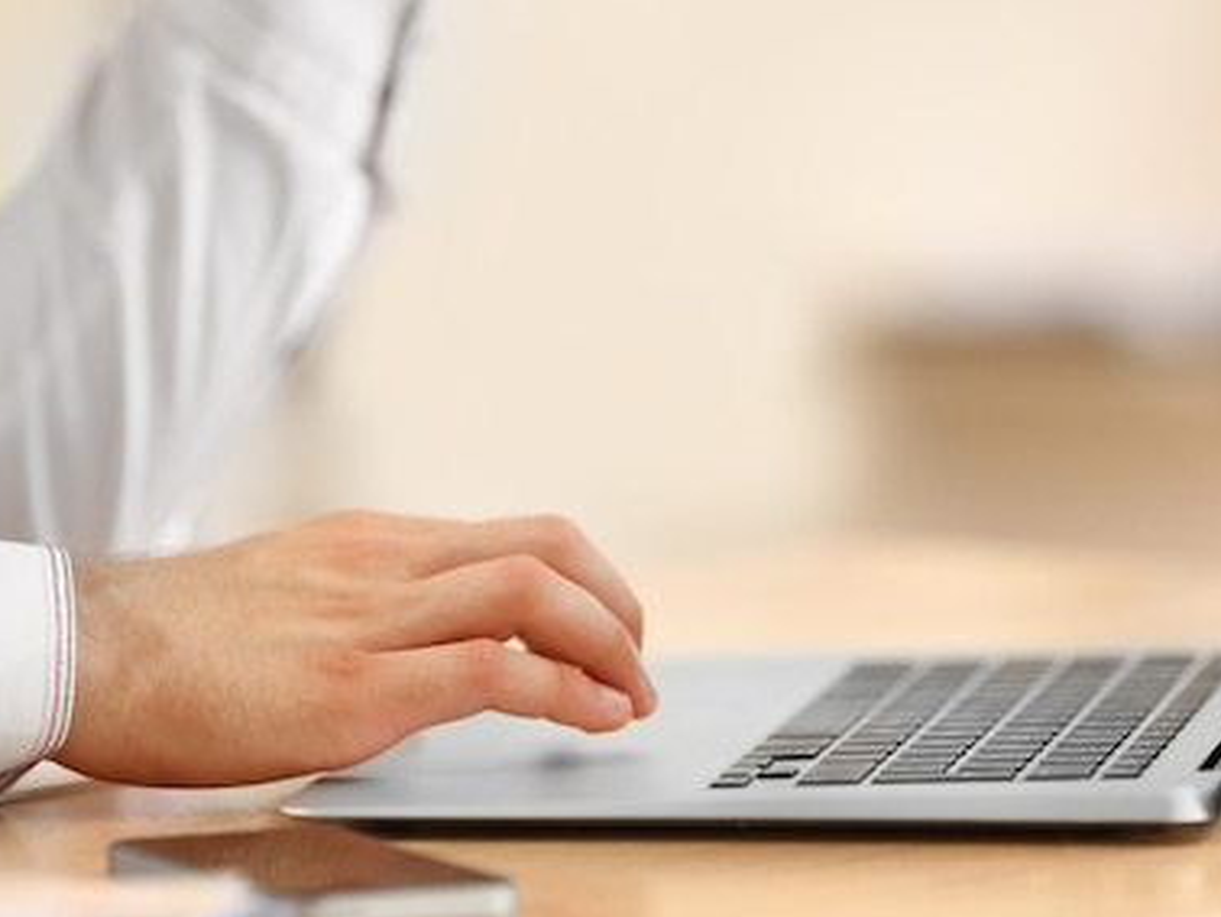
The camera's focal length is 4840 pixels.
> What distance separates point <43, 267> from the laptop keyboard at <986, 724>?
Approx. 1.6 feet.
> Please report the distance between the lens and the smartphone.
Approx. 3.3 feet.
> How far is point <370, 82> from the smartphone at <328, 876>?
Approx. 1.9 feet.
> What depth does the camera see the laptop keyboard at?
Approx. 4.0 feet.
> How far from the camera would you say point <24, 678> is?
Approx. 3.7 feet.
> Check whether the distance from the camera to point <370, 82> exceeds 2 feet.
Yes.
